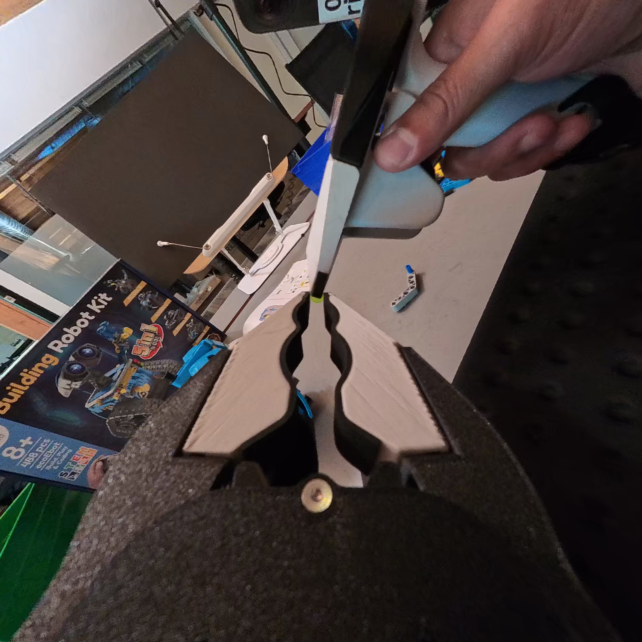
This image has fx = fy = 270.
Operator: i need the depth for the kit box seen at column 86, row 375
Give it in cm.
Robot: 41.3 cm
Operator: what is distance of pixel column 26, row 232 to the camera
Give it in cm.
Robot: 400.8 cm
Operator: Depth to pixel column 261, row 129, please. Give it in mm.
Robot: 555 mm
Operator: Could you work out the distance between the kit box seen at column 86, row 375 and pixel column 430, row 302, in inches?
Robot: 19.6 in
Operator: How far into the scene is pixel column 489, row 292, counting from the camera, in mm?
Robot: 212 mm
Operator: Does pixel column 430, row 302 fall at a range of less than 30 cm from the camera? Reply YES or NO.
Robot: YES
